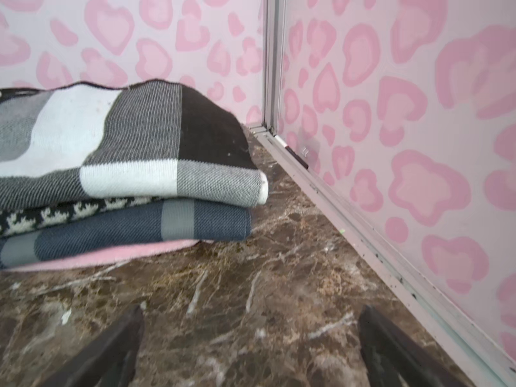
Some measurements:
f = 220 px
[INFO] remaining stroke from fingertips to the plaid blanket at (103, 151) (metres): 0.129
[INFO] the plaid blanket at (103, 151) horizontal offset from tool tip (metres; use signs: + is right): -0.135
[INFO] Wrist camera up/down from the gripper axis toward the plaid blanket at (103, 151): up
